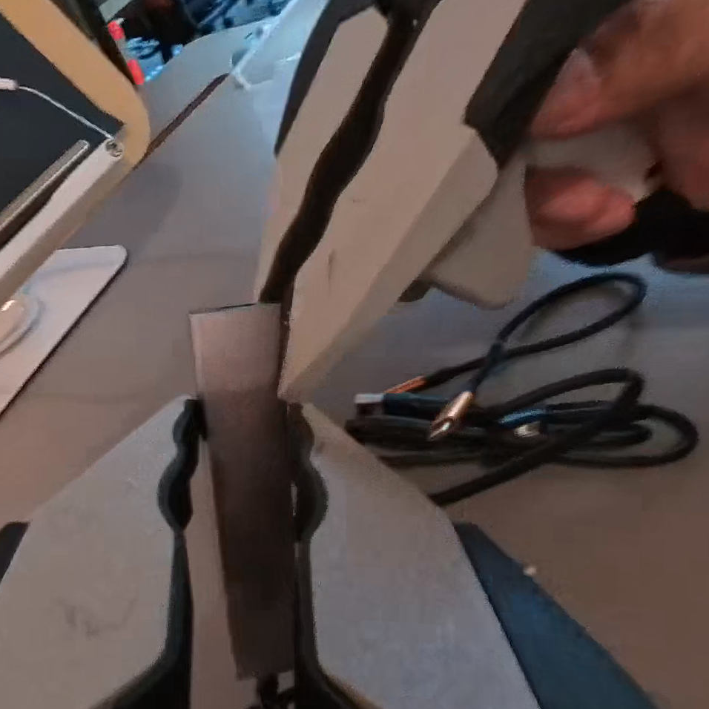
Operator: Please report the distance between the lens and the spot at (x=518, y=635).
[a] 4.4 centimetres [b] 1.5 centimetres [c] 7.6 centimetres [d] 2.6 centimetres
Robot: [c] 7.6 centimetres
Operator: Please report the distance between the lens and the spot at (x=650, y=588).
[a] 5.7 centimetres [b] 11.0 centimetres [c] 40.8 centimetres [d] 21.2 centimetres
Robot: [d] 21.2 centimetres
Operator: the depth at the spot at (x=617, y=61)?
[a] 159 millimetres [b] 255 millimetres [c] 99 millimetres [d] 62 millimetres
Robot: [a] 159 millimetres
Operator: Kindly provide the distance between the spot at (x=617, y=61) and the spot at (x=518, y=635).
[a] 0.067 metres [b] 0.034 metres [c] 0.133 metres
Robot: [c] 0.133 metres
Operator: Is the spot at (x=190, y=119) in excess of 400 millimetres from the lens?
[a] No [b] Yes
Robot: [b] Yes
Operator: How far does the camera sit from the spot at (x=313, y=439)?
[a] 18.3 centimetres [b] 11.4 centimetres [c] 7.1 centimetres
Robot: [b] 11.4 centimetres
